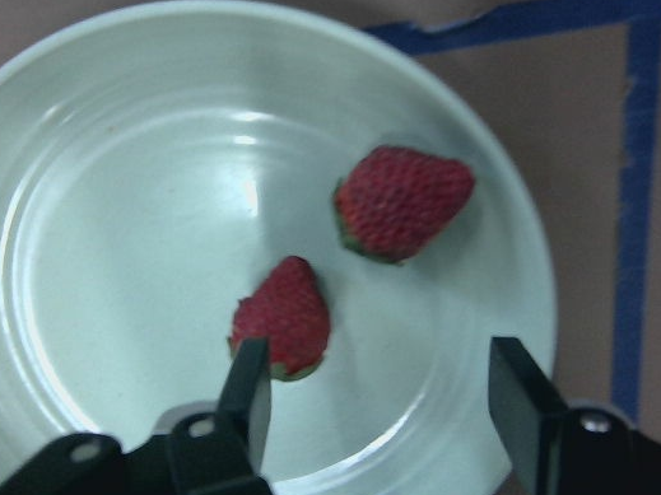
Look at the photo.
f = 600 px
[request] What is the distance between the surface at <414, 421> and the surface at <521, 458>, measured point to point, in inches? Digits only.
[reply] 3.0
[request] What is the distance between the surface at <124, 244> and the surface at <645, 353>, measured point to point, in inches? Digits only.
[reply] 6.8
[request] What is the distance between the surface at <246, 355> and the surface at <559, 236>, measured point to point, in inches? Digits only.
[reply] 4.1
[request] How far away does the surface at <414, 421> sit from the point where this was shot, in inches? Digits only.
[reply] 8.0
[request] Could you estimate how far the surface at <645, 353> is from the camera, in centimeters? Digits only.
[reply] 19.8
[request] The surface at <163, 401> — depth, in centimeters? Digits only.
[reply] 21.0
